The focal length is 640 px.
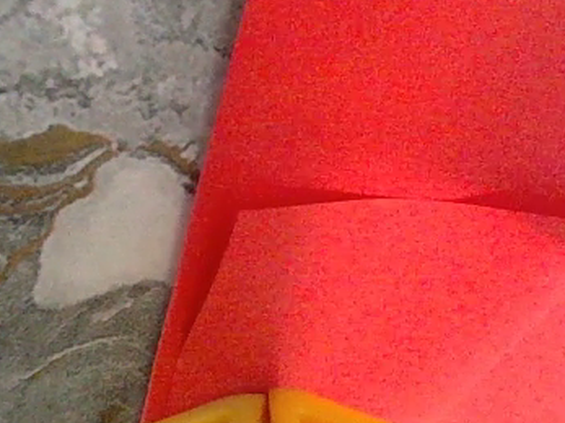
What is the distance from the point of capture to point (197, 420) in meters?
0.08

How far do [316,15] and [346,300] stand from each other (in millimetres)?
41

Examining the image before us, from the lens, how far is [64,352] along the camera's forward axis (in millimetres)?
71

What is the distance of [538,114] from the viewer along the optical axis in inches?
3.93

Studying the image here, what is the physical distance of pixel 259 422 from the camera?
8.0 centimetres

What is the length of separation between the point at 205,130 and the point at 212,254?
0.052 ft

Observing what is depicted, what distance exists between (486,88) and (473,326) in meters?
0.04

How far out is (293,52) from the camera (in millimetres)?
71

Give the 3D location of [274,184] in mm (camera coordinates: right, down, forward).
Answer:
(-1, -3, 78)

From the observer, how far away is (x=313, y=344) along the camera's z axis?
0.09 m

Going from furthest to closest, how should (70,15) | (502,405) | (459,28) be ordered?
(502,405)
(459,28)
(70,15)

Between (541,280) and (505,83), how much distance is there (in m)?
0.04

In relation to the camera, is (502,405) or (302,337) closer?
(302,337)

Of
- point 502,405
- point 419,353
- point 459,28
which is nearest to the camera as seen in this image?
point 459,28

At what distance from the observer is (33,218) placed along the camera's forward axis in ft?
0.20

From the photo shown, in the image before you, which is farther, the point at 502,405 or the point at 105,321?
the point at 502,405

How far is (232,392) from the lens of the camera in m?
0.09

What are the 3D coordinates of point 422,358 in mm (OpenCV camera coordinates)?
(23, 24, 108)

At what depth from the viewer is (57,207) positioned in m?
0.06

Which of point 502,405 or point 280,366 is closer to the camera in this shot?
point 280,366

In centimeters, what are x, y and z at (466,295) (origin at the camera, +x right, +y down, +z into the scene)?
(3.0, 1.4, 10.8)

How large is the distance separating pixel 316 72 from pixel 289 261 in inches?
0.98

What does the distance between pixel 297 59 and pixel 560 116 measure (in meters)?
0.05
